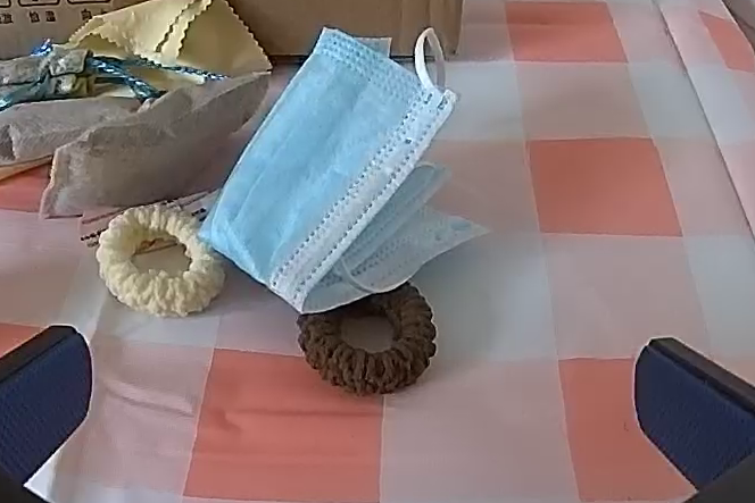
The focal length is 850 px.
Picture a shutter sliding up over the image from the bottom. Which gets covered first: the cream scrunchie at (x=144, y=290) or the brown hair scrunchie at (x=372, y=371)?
the brown hair scrunchie
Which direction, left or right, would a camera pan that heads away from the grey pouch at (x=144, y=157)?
right
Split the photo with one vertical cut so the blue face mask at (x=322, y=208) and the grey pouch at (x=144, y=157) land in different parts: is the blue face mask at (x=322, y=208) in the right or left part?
right
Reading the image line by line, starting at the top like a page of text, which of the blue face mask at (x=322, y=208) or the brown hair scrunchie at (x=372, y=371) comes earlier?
the blue face mask
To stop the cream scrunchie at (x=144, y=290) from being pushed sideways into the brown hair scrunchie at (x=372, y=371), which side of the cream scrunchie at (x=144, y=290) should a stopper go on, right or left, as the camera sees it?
right
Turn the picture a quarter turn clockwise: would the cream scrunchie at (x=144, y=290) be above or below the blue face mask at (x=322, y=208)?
above
